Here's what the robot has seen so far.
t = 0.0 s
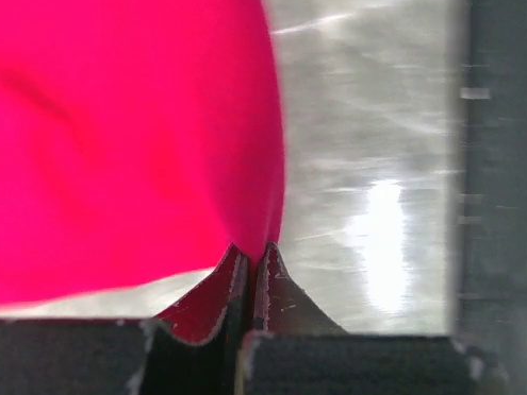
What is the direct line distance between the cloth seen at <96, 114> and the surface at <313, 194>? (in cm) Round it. approx 12 cm
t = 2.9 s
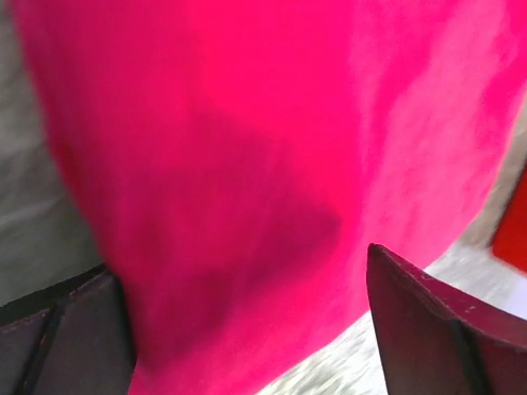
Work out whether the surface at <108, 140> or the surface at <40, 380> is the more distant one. It's the surface at <108, 140>.
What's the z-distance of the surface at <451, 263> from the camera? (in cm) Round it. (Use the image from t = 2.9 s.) Estimated at 38 cm.
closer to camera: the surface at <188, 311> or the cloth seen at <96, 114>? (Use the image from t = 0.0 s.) The surface at <188, 311> is nearer the lens.
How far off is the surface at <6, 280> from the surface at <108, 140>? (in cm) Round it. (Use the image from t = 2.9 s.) Roughly 6 cm.
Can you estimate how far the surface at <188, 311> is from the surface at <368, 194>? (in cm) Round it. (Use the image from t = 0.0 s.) ~15 cm
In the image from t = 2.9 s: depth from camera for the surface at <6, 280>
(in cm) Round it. Maybe 12 cm.
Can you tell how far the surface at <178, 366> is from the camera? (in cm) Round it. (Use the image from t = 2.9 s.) That's 15 cm.
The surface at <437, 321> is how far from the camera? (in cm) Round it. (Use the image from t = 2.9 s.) 8 cm, roughly.
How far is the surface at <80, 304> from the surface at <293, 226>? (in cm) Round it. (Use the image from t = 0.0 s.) Looks like 13 cm.
